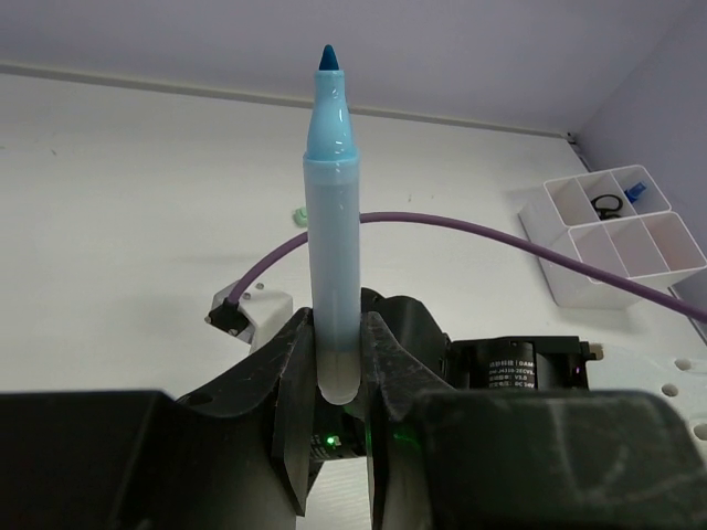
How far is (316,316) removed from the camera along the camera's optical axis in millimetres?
129

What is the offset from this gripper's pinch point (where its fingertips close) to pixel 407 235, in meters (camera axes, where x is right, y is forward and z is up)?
(0.077, 0.460, 0.066)

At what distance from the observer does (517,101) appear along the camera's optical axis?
84.8 cm

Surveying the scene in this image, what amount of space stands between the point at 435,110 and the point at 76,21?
0.578 m

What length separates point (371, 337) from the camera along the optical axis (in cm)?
11.4

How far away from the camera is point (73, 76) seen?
58.5 centimetres

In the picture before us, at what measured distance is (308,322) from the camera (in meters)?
0.129

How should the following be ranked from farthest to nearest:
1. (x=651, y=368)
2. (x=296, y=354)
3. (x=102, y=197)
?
(x=102, y=197) > (x=651, y=368) > (x=296, y=354)

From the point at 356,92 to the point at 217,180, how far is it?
1.061 ft

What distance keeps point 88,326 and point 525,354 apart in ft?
1.268

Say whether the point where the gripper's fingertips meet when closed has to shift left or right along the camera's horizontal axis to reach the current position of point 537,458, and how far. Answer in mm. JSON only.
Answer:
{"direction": "right", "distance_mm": 19}

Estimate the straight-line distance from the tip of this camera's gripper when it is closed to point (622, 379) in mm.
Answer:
164

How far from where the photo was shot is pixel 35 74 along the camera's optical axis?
56.5cm

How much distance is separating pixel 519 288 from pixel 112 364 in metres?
0.520

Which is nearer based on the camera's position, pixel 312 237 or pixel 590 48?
pixel 312 237

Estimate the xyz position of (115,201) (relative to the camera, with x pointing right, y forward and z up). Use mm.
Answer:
(-275, 490, 80)

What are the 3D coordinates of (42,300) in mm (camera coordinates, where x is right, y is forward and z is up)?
(-299, 406, -28)

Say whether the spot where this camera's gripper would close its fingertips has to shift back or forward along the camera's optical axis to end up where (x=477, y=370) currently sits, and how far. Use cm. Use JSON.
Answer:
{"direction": "forward", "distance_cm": 10.1}

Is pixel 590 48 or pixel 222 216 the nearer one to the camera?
pixel 222 216

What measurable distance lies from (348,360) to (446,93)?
0.765 meters

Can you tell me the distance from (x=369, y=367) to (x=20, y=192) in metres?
0.526

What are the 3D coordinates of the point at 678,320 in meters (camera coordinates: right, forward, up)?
(0.531, 0.704, -0.082)

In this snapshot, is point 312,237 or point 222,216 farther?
point 222,216

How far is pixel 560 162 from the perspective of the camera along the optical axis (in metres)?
0.859

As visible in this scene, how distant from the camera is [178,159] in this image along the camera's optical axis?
55.3 cm

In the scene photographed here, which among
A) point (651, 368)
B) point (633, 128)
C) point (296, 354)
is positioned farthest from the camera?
point (633, 128)

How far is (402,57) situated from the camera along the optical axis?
706 mm
